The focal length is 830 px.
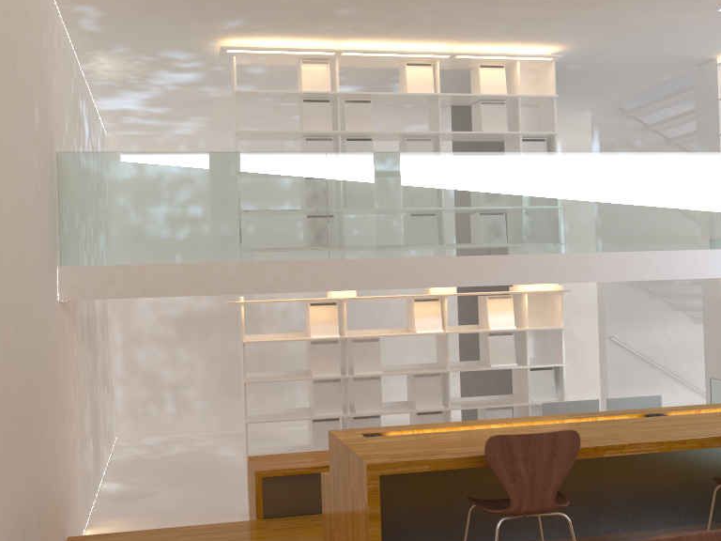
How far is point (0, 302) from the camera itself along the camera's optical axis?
3.50m

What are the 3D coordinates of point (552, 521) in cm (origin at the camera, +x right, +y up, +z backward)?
(94, -123, -408)

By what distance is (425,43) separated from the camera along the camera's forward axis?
7099mm

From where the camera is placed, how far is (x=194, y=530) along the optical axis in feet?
18.0

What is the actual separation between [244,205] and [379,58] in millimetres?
2206

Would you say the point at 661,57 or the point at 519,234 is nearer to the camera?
the point at 519,234

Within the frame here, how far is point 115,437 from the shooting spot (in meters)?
10.5

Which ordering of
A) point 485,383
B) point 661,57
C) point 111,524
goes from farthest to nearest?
1. point 485,383
2. point 661,57
3. point 111,524

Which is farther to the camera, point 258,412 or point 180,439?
point 180,439

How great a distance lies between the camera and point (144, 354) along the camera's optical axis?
419 inches

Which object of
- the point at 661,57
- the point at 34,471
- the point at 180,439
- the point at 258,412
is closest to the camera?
the point at 34,471

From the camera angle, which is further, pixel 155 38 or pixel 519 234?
pixel 155 38

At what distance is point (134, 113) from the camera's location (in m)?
9.39

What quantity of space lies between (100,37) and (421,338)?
637 centimetres

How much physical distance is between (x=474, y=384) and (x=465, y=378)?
294 mm

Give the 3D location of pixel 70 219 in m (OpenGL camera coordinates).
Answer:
(-1.93, 0.34, -5.51)

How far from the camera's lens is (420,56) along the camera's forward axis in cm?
720

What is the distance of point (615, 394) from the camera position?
10.0m

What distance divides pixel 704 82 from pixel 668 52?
667 mm

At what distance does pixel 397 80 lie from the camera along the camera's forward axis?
833 centimetres

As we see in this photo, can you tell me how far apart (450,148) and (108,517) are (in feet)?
22.8

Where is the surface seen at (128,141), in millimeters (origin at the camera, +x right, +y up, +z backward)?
(-2993, 1662, -10675)

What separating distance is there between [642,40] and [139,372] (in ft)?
23.2
